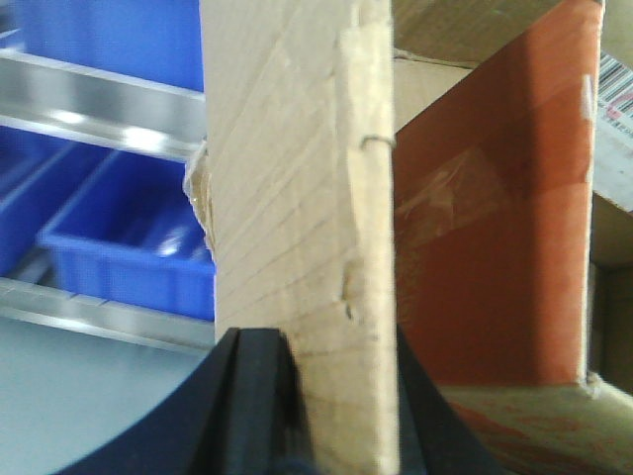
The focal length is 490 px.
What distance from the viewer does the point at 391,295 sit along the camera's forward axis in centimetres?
7.3

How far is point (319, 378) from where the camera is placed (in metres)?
0.09

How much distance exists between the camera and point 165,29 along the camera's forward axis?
0.59 metres

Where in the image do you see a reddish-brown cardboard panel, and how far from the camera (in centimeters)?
(485,228), 19.1 centimeters

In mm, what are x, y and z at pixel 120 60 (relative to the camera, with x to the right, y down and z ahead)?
(-236, -197, 623)

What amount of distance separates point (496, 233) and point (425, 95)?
167 millimetres

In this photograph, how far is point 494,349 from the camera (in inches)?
6.42

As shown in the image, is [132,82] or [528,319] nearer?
[528,319]

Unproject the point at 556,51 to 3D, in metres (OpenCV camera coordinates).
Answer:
(0.088, -0.058, 0.173)

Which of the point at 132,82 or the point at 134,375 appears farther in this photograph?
the point at 134,375

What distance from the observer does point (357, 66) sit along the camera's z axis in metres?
0.08

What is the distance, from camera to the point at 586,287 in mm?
144

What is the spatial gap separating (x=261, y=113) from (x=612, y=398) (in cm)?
12.4

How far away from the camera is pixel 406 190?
25.8 centimetres

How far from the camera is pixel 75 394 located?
1012mm

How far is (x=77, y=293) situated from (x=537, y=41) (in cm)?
93.0

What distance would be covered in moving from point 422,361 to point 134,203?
0.94 metres

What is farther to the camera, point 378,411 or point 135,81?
point 135,81
